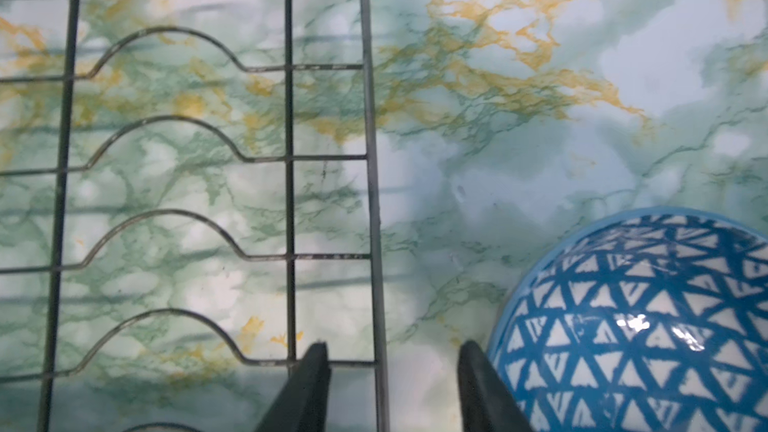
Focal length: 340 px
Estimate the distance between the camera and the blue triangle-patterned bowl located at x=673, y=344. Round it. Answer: 15 cm
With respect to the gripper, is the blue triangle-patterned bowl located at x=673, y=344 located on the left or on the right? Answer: Right
